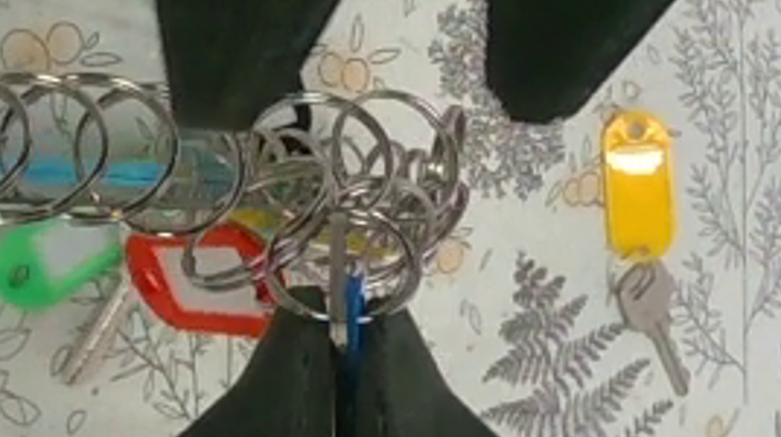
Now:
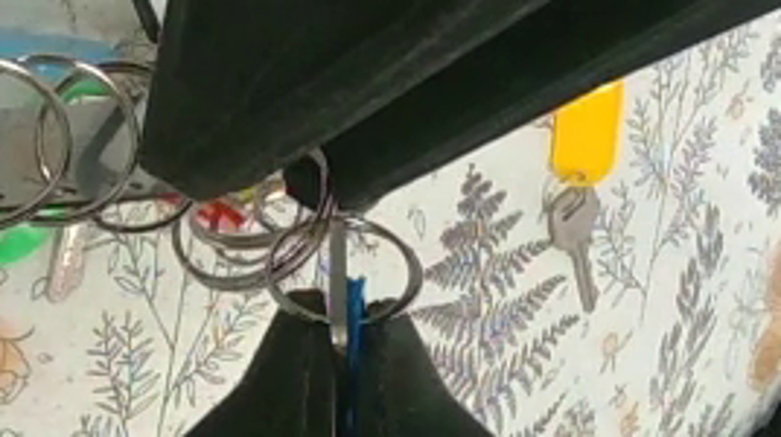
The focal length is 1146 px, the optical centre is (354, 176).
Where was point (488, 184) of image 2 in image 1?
[543, 271]
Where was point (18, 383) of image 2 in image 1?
out of view
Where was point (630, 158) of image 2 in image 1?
[698, 228]
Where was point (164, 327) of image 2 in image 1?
out of view
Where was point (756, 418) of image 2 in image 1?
out of view
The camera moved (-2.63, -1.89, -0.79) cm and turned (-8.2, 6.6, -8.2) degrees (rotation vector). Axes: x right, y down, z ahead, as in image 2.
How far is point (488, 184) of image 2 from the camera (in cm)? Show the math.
Match in image 1: (543, 271)
Lens distortion: small
Corrected for the turn = (543, 271) rotated by (8.2, -6.6, 8.2) degrees = (406, 123)
Shift in x = 406 − 488 = -82 px
Pixels from centre = 406 − 354 = 52 px
Depth = (focal length × move right − pixels from centre × move ahead) ÷ shift = (1146 × (-2.63) − 52 × (-0.79)) ÷ (-82) = (-3013.98 − (-41.08)) ÷ (-82) = -2972.9 ÷ (-82) = 36.3 cm
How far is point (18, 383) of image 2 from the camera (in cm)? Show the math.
Match in image 1: out of view, so can't triangulate
Depth ≈ 27.4 cm
